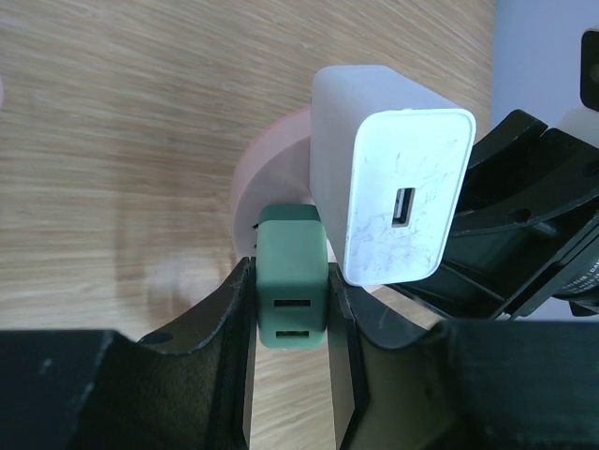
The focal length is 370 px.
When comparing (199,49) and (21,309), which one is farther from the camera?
(199,49)

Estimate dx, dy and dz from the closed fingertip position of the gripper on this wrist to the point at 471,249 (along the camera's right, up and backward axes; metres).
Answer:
(0.084, 0.008, -0.023)

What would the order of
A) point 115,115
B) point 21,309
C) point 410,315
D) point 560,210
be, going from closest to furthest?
point 560,210
point 21,309
point 115,115
point 410,315

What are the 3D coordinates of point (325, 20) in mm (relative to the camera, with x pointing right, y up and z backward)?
(25, 211, -372)

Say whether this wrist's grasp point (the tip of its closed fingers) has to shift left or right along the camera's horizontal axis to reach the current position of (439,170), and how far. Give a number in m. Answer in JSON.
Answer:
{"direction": "right", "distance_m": 0.040}

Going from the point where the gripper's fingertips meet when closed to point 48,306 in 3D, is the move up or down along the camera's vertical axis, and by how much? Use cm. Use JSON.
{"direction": "down", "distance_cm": 3.2}

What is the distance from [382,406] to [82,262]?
0.238 meters

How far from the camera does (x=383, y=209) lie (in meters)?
0.101

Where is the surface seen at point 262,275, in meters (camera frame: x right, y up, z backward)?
(-0.013, -0.017, -0.127)

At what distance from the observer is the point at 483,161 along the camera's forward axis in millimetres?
197

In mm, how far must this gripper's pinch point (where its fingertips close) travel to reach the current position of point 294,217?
22

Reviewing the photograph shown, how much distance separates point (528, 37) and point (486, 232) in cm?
64.6

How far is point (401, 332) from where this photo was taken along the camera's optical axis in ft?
0.251

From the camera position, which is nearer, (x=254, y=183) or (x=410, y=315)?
(x=254, y=183)

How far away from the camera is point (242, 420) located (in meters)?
0.102

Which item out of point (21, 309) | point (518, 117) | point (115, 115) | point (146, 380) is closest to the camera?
point (146, 380)

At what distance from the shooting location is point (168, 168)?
0.903 feet

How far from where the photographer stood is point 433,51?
51.0cm

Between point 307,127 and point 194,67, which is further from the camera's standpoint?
point 194,67

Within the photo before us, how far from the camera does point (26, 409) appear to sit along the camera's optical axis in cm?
3.0

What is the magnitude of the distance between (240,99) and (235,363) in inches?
10.47

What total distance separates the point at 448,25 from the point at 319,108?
53.1 centimetres

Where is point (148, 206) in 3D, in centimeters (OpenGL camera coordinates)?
(-11.1, 1.5, -26.7)

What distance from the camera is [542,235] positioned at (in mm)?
163

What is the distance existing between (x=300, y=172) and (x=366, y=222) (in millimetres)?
65

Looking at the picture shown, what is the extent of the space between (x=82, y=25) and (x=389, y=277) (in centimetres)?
25.3

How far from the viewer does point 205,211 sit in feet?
0.974
